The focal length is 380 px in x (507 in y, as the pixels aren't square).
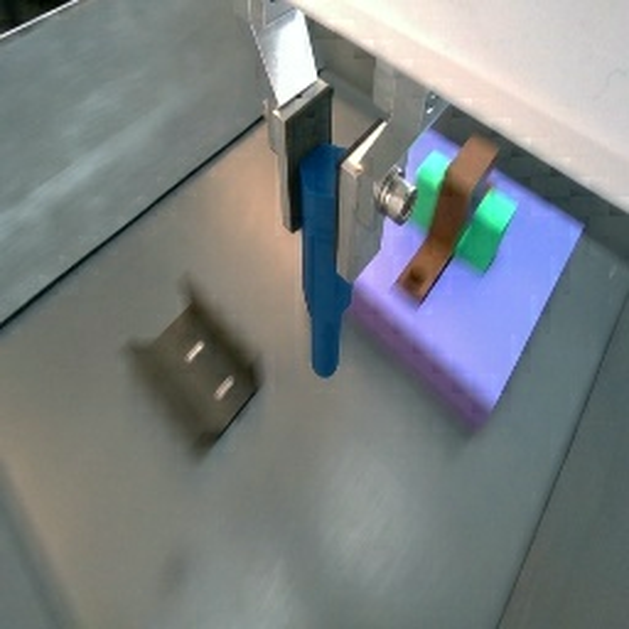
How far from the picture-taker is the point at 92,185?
500 millimetres

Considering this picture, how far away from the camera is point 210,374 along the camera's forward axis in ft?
1.380

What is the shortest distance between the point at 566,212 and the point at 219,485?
0.518 metres

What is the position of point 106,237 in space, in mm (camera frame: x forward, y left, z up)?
(510, 269, 78)

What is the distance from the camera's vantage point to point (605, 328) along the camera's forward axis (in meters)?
0.454

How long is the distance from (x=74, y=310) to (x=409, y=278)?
0.398m

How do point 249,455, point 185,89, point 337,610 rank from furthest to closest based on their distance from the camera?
point 185,89
point 249,455
point 337,610

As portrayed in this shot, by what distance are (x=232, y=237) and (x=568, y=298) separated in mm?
435

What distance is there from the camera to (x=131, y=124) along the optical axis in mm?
523

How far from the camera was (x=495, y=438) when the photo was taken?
0.395 meters

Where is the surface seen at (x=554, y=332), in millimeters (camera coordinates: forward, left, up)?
(451, -293, -17)

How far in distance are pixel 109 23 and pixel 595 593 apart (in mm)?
712

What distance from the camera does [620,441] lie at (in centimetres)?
36.2

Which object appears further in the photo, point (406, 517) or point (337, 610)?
point (406, 517)

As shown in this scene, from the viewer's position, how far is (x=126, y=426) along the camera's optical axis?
40.1 centimetres

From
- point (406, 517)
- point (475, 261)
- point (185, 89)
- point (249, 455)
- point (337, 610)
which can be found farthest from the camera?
point (185, 89)

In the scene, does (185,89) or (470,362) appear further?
(185,89)

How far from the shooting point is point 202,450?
389 millimetres

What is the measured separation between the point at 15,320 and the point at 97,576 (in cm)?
26.5

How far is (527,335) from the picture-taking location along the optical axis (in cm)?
38.6

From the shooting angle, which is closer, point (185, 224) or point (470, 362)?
point (470, 362)

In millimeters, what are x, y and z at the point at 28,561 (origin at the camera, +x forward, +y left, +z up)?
(343, 252, -168)

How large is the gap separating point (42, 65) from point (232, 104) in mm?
247
